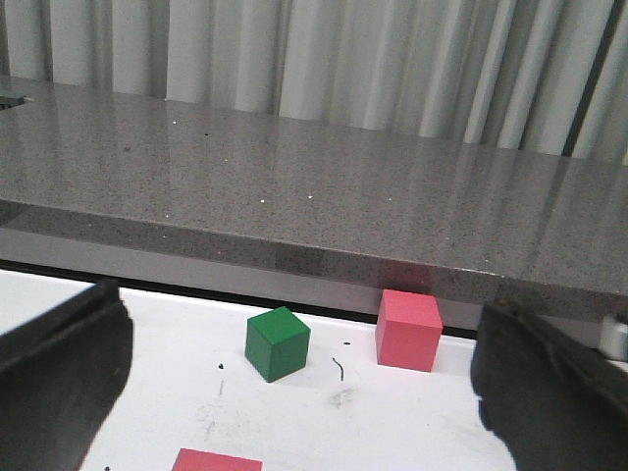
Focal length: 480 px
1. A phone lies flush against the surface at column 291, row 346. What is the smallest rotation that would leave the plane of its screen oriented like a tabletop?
88°
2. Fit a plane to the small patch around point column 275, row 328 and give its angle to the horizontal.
0°
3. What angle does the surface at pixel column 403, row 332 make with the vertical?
1°
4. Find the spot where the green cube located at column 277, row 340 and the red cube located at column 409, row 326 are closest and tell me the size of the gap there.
8.0 centimeters
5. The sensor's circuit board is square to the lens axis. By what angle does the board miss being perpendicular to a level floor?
27°
